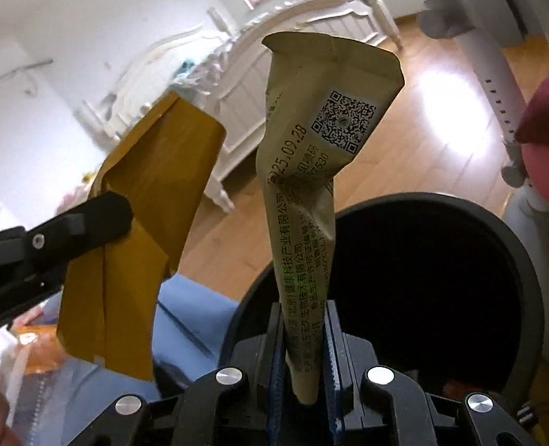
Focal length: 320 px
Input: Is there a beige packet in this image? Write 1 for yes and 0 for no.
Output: 1
